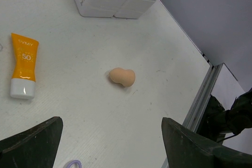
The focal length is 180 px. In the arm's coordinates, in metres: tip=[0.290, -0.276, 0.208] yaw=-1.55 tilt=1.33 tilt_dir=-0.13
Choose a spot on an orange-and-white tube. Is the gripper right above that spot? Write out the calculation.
Orange-and-white tube: pixel (23, 65)
Going straight down, the gripper lands at: (54, 149)
Offset right in the image ≈ -0.071 m
Offset up in the image ≈ 0.122 m
Image right, in the arm's axes = (cos(yaw), sin(yaw)) = (cos(-1.55), sin(-1.55)) = (0.021, -1.000)
Image up, in the arm's axes = (-sin(yaw), cos(yaw)) = (1.000, 0.021)
Move = offset right × image right + offset up × image up = -0.071 × (0.021, -1.000) + 0.122 × (1.000, 0.021) = (0.121, 0.074) m
New position = tip + move = (0.290, -0.276) + (0.121, 0.074) = (0.411, -0.202) m
Length of the move = √(0.121² + 0.074²) = 0.142 m
Lined up (within 0.02 m)? 0.142 ≥ 0.02, so no
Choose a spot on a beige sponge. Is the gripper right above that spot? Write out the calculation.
Beige sponge: pixel (122, 77)
Going straight down, the gripper lands at: (54, 149)
Offset right in the image ≈ 0.110 m
Offset up in the image ≈ 0.154 m
Image right, in the arm's axes = (cos(yaw), sin(yaw)) = (cos(-1.55), sin(-1.55)) = (0.021, -1.000)
Image up, in the arm's axes = (-sin(yaw), cos(yaw)) = (1.000, 0.021)
Move = offset right × image right + offset up × image up = 0.110 × (0.021, -1.000) + 0.154 × (1.000, 0.021) = (0.156, -0.107) m
New position = tip + move = (0.290, -0.276) + (0.156, -0.107) = (0.446, -0.383) m
Length of the move = √(0.156² + (-0.107)²) = 0.189 m
Lined up (within 0.02 m)? 0.189 ≥ 0.02, so no
